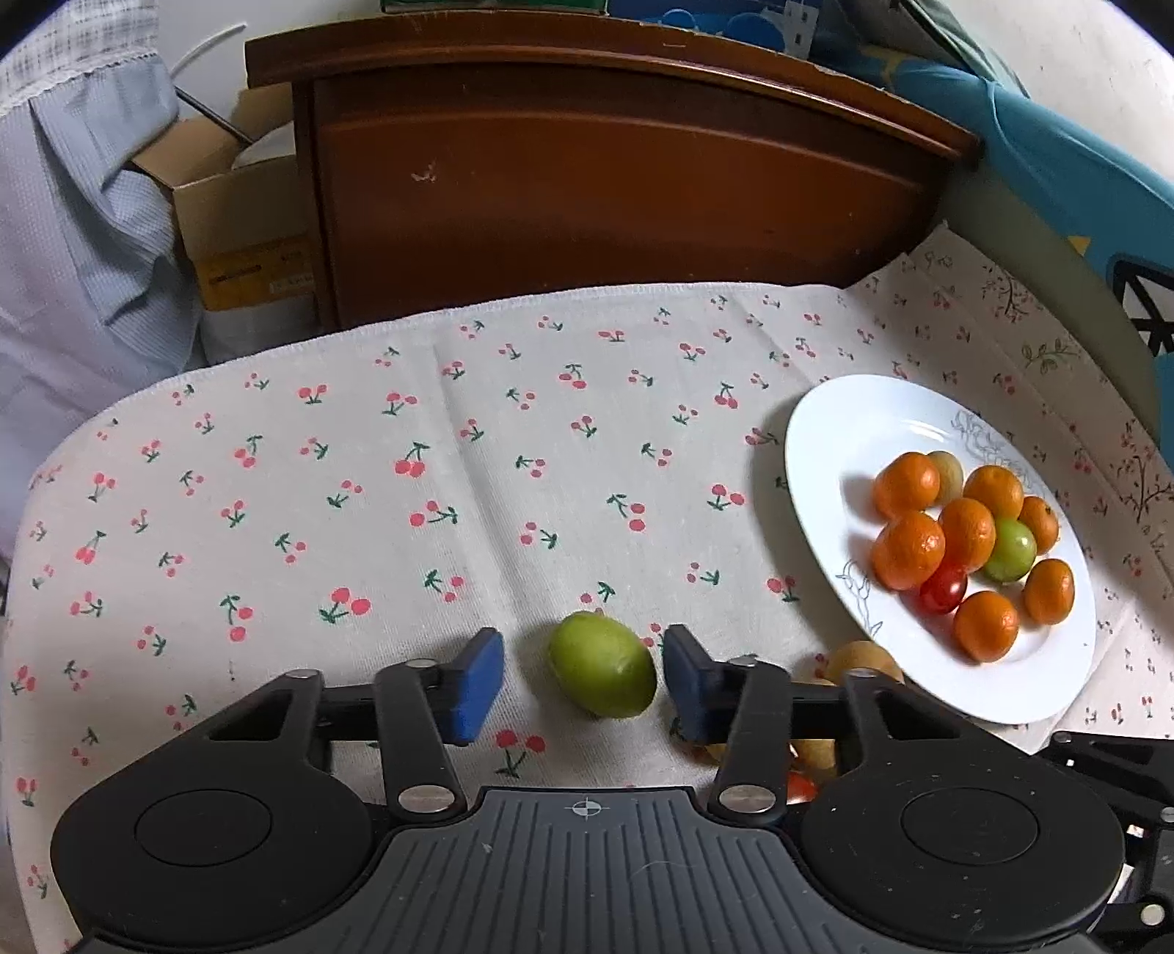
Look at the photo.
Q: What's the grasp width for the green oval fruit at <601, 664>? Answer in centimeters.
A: 3.6 cm
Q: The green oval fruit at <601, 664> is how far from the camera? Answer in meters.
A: 0.152 m from the camera.
